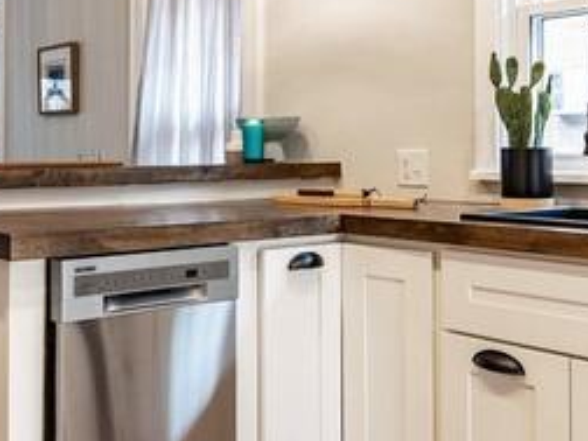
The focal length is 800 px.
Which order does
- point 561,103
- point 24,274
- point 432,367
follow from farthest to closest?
point 561,103 → point 432,367 → point 24,274

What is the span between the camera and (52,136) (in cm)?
455

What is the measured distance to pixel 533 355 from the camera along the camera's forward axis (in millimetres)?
1709

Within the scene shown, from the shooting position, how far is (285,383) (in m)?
1.99

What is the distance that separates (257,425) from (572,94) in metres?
1.34

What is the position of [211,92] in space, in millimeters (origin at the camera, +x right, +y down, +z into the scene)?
(-368, -568, 3494)

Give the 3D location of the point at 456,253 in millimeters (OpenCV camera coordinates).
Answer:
(363, 70, 1840)

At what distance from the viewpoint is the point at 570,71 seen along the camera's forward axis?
2403 millimetres

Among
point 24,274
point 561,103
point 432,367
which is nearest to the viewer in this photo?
point 24,274

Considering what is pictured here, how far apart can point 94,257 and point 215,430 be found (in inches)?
20.7

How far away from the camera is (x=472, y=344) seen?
182cm

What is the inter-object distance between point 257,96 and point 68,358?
187 centimetres

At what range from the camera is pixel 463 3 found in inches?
98.3

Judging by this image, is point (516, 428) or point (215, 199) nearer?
point (516, 428)

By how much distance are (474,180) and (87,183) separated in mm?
1163

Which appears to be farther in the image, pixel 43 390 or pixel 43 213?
pixel 43 213

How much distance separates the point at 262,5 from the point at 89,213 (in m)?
1.56

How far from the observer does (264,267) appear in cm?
193

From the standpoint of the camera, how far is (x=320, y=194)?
2651 millimetres

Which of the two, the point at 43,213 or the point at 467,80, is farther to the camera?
the point at 467,80

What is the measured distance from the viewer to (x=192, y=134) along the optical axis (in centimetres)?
359

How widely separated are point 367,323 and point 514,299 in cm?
43

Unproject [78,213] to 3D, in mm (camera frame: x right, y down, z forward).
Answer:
(-529, -19, 1941)
